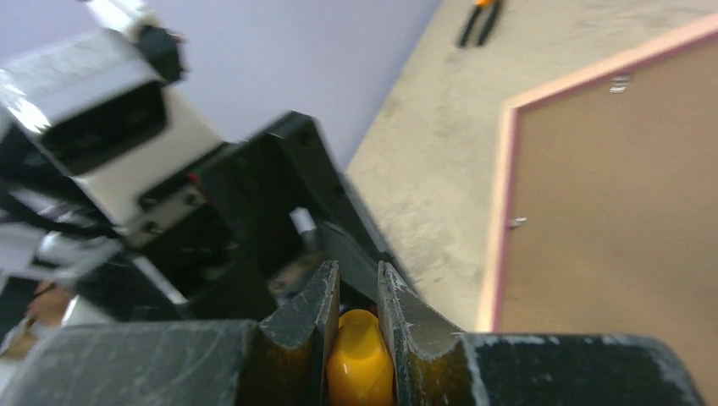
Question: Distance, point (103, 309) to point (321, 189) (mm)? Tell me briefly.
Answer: The distance from point (103, 309) to point (321, 189) is 100 millimeters.

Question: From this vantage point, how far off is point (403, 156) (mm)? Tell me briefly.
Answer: Point (403, 156) has a depth from the camera of 558 millimeters.

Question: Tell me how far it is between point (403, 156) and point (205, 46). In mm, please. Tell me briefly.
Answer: The real-world distance between point (403, 156) and point (205, 46) is approximately 350 millimeters.

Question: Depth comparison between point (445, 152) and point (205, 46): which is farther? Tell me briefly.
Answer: Between point (445, 152) and point (205, 46), the greater distance from the camera belongs to point (205, 46).

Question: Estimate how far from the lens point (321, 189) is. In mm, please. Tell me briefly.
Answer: Relative to the camera, point (321, 189) sits at a depth of 177 millimeters.

